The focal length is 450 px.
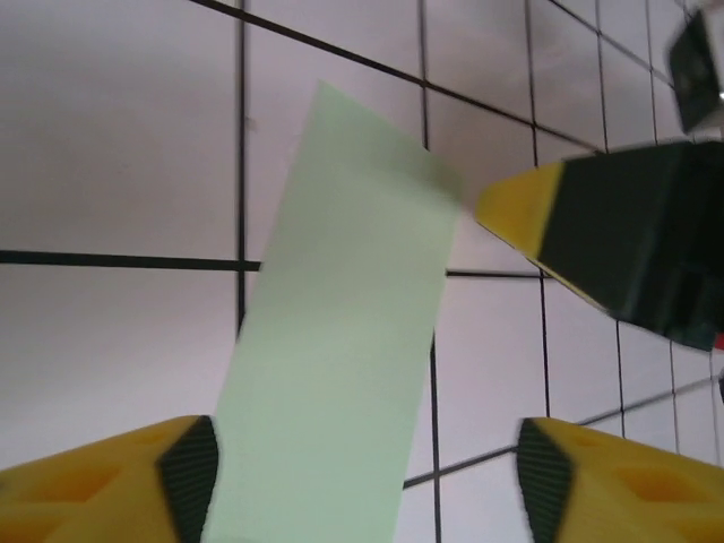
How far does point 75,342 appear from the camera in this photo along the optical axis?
13.6 centimetres

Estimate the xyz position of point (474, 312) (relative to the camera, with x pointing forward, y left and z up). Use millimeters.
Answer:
(246, -63, -21)

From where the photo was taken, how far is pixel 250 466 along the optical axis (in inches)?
6.54

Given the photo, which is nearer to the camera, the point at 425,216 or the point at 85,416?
the point at 85,416

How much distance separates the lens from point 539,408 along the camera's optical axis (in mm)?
275

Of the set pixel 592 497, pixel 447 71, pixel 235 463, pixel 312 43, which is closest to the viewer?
pixel 592 497

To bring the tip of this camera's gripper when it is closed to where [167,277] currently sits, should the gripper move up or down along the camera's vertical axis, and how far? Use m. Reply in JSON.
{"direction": "up", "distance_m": 0.033}

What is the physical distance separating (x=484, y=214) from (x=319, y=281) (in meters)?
0.074

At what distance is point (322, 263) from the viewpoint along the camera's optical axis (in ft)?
0.626

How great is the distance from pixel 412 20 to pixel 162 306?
0.191 meters

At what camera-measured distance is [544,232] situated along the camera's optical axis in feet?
0.510

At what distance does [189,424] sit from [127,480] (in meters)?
0.018

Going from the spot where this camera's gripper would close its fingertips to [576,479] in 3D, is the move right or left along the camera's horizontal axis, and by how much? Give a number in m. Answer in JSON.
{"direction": "right", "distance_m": 0.033}

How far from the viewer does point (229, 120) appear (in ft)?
0.559

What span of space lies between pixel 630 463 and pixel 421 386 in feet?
0.494

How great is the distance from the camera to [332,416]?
18.8 cm

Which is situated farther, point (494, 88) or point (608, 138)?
point (608, 138)

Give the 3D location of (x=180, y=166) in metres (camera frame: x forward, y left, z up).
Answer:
(0.159, 0.064, 0.038)

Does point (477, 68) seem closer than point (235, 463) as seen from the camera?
No

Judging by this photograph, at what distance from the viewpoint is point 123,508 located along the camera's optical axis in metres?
0.062

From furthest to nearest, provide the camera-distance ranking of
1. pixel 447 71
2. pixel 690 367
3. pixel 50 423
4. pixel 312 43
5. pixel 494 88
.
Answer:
pixel 690 367, pixel 494 88, pixel 447 71, pixel 312 43, pixel 50 423

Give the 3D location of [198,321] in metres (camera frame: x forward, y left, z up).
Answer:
(0.159, 0.057, -0.017)

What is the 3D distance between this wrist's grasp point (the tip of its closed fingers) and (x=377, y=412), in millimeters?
112

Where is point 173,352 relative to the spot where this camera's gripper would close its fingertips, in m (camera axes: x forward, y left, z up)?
(0.059, 0.065, 0.007)

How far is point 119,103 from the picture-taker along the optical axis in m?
0.148

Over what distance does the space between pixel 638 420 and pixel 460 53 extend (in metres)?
0.310

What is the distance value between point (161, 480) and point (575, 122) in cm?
35.0
